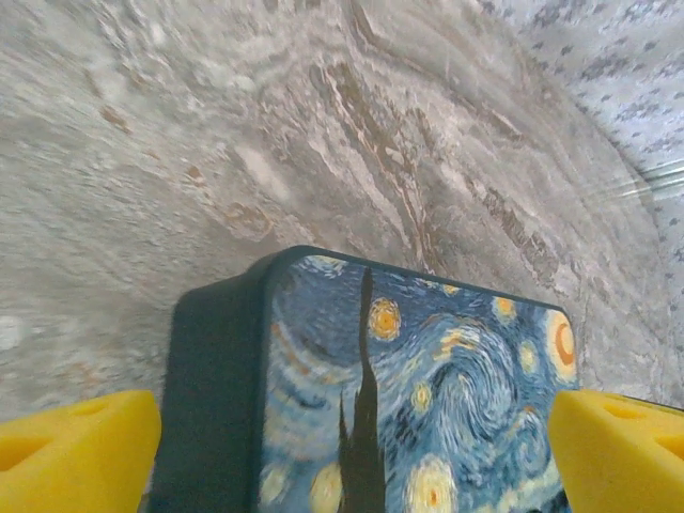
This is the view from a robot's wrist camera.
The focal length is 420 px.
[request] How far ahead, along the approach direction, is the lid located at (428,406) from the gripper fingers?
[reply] ~2.8 centimetres.
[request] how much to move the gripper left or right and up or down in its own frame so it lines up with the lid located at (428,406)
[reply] 2.5 centimetres to the right, 2.7 centimetres down.
